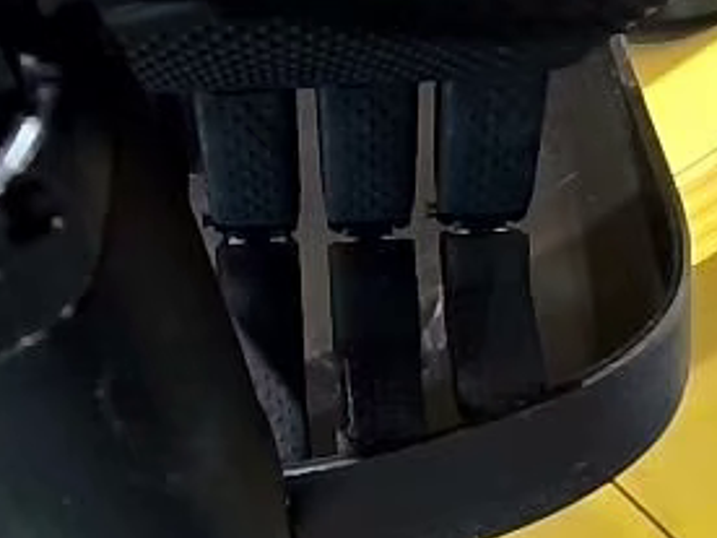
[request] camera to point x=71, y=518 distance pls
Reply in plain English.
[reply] I'd say 2.3 inches.
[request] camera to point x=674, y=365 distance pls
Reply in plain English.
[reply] I'd say 4.1 inches.
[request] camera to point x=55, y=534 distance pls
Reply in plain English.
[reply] I'd say 2.3 inches.
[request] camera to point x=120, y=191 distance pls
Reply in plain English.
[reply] I'd say 2.3 inches.
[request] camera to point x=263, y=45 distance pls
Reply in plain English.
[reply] I'd say 2.8 inches.
